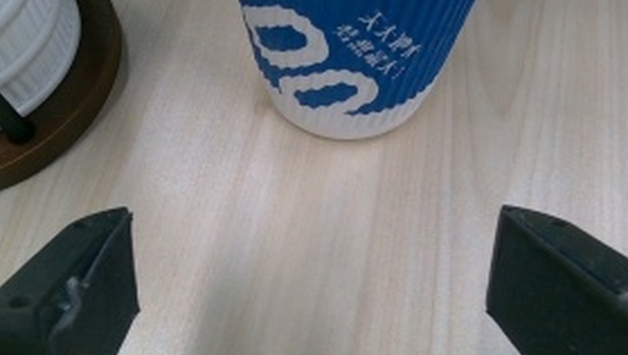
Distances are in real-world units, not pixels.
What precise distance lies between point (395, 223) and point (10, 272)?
0.117 metres

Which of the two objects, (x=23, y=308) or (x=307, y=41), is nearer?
(x=23, y=308)

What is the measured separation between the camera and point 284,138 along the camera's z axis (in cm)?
16.3

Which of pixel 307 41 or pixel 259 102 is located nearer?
pixel 307 41

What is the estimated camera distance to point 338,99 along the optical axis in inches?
5.57

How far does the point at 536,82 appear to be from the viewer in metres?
0.182

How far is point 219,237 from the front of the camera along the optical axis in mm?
146

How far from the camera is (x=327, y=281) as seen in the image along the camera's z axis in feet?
0.469

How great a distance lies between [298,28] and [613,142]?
119 mm

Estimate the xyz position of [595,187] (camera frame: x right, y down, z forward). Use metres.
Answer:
(0.089, 0.004, 0.165)

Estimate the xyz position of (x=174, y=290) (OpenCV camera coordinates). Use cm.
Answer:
(-4.1, 3.3, 13.7)

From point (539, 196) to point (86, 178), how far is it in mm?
144

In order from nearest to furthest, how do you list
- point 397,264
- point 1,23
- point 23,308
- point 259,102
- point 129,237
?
point 23,308 < point 129,237 < point 1,23 < point 397,264 < point 259,102

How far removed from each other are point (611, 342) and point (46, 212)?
0.476 ft

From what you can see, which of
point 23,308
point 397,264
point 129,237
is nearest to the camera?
point 23,308

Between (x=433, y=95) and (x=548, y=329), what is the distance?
0.367 feet

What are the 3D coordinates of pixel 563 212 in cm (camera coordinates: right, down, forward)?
(7.8, 1.1, 16.0)

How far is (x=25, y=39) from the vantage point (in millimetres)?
132

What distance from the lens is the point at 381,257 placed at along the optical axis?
14.8cm

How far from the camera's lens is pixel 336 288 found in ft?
0.467

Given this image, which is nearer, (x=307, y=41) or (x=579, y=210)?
(x=307, y=41)

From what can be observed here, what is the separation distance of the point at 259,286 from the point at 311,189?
3.5 centimetres

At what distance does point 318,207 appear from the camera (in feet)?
0.503
